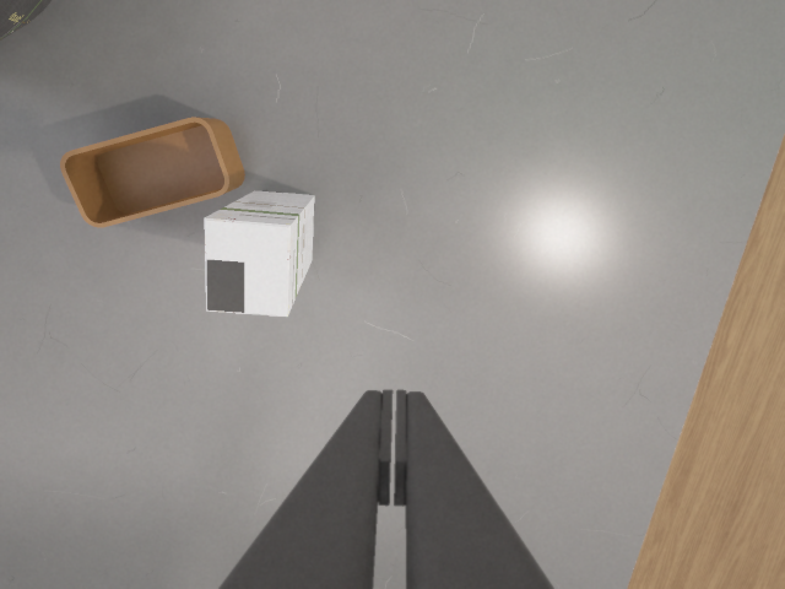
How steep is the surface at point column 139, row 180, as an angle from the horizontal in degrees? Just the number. 0
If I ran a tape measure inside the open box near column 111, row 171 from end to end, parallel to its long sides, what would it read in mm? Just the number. 75
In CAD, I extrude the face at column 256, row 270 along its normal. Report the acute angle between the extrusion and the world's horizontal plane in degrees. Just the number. 90
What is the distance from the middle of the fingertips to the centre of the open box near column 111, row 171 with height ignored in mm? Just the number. 127
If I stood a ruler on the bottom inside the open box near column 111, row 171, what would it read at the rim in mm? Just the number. 32
